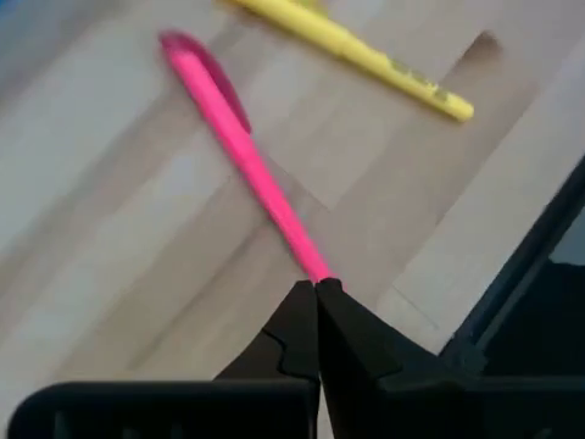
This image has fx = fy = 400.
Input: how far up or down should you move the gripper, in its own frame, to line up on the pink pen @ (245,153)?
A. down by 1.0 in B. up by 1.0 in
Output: B
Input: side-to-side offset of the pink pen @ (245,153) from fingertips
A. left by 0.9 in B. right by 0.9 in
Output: A
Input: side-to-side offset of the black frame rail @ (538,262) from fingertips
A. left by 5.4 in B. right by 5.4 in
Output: B
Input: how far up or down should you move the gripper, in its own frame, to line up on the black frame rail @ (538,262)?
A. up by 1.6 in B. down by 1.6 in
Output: B
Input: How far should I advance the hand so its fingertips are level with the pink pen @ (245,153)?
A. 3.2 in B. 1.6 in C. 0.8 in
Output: A
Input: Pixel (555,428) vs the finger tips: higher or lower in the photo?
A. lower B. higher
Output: A
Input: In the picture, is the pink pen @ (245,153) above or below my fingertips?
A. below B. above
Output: B
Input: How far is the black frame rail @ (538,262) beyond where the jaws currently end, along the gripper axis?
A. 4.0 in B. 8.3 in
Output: A
